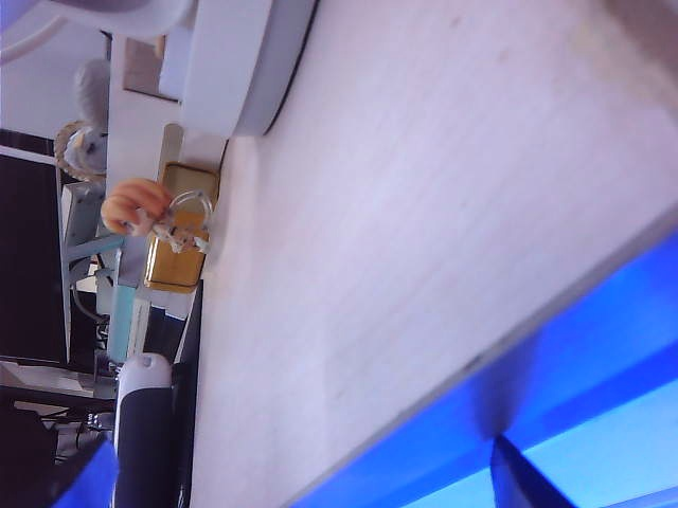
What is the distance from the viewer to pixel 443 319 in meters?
0.082

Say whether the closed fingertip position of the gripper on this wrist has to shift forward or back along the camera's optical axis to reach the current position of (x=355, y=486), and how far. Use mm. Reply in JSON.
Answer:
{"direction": "forward", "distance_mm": 26}

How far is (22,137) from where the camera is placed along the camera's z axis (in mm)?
744

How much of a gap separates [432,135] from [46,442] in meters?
1.727

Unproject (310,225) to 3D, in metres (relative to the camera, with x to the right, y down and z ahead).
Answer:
(-0.012, -0.009, 0.168)

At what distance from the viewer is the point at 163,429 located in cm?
39.3

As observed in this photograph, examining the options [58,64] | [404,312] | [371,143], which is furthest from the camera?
[58,64]

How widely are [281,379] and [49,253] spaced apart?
0.668 m

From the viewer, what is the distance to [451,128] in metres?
0.090

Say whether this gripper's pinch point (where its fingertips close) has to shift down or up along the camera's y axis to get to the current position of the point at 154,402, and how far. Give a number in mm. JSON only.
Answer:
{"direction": "down", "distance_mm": 86}

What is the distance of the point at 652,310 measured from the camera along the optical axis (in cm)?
6.1

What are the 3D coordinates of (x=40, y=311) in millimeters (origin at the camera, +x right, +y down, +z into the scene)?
(-509, 99, 810)

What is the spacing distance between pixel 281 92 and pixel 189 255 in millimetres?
345

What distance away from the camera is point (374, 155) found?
125 millimetres

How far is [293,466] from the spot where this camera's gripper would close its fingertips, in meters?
0.052

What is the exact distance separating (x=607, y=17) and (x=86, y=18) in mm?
379

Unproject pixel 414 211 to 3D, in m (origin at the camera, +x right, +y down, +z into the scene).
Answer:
(0.014, -0.008, 0.098)

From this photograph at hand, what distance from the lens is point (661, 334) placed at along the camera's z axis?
6.7 centimetres

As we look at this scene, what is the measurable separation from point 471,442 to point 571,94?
0.071 metres

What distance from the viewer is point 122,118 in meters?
0.511

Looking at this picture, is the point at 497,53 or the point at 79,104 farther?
the point at 79,104

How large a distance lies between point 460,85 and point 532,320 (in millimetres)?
48

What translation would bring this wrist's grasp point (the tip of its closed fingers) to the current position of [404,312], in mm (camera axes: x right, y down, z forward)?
(21, -25, -1)

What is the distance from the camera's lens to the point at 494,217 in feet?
0.242

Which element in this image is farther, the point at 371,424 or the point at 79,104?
the point at 79,104

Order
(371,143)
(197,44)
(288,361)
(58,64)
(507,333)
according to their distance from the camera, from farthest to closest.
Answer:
(58,64), (197,44), (288,361), (371,143), (507,333)

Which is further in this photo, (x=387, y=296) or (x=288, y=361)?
(x=288, y=361)
